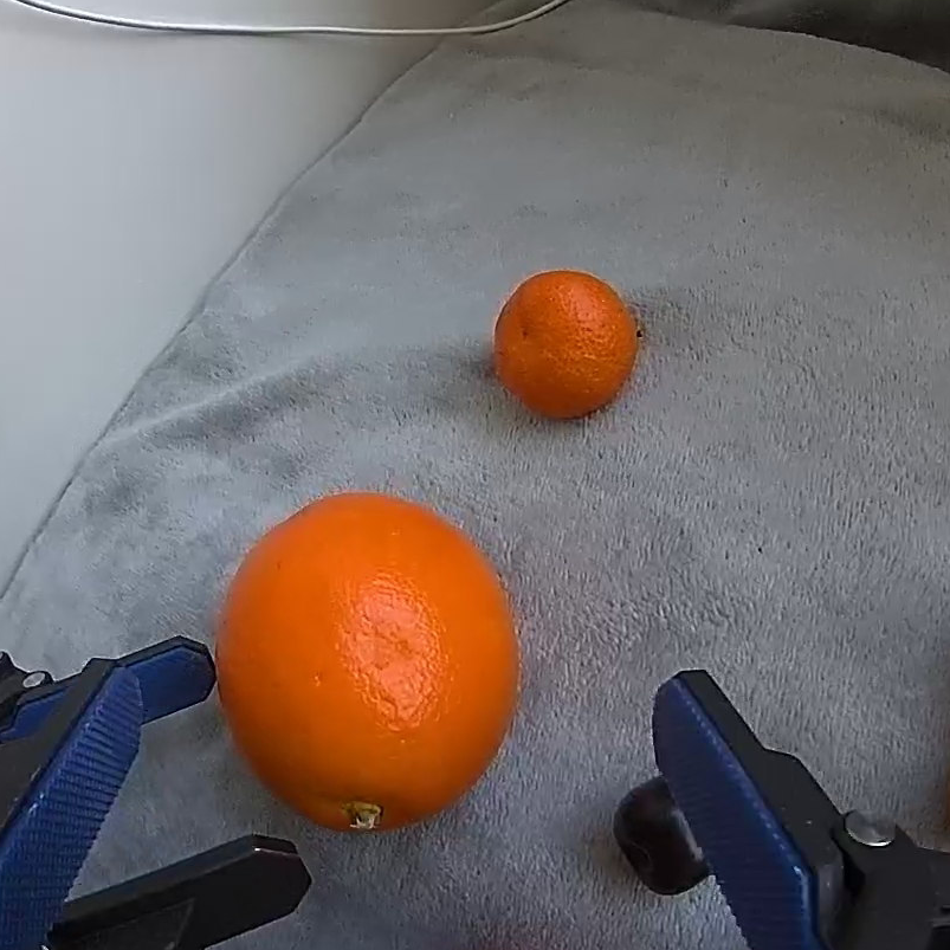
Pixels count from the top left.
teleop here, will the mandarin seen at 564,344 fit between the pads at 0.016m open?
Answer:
No.
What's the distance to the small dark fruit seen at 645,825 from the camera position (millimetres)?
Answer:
Roughly 119mm from the viewpoint.
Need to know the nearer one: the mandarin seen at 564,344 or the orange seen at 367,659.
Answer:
Closer: the orange
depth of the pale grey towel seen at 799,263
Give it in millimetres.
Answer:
166mm.
